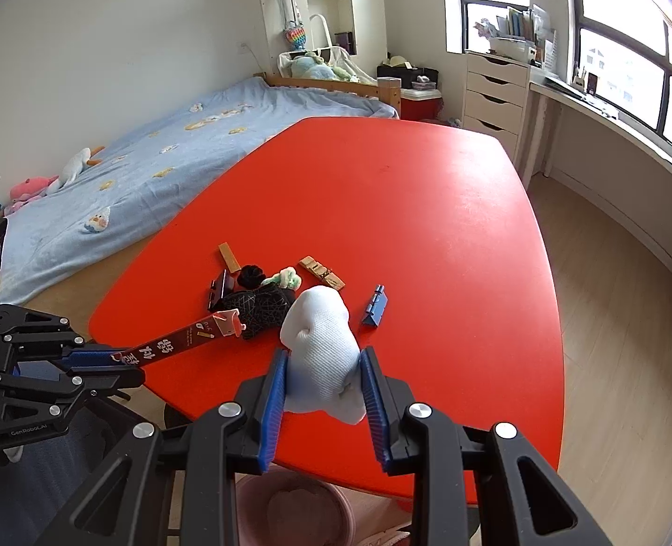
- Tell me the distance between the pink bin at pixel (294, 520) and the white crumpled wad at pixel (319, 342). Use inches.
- ~22.9 inches
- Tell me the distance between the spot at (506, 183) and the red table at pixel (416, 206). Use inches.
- ~7.7 inches
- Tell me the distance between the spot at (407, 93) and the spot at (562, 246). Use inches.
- ~54.0 inches
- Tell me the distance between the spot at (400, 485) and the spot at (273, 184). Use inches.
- ~16.8 inches
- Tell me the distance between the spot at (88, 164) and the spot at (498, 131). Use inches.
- ~83.0 inches
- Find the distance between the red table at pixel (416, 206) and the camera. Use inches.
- ~14.5 inches
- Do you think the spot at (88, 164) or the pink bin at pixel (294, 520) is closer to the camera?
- the pink bin at pixel (294, 520)
